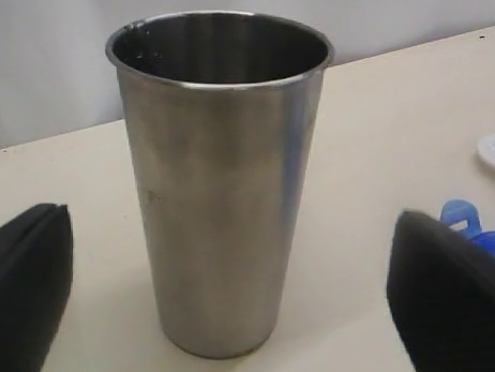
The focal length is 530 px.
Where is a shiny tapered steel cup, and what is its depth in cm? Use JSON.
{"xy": [218, 184], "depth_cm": 19.2}
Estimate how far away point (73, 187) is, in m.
0.377
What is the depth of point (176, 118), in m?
0.178
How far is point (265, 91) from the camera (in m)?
0.174
